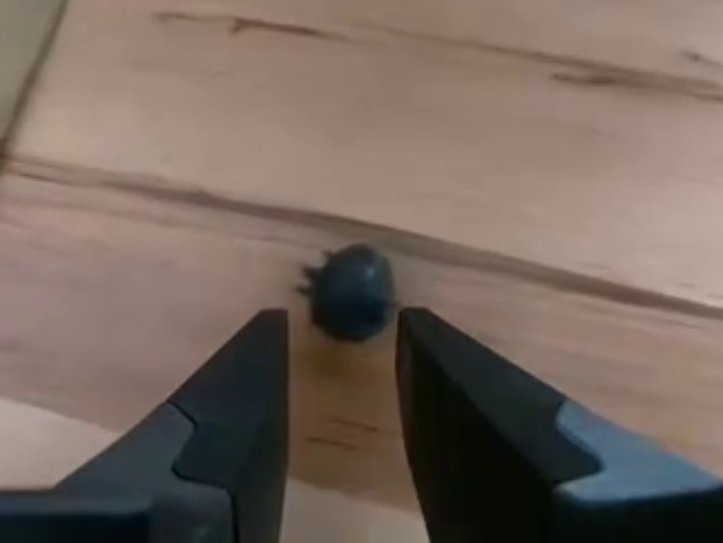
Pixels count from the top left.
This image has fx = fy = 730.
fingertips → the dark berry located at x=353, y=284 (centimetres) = 1
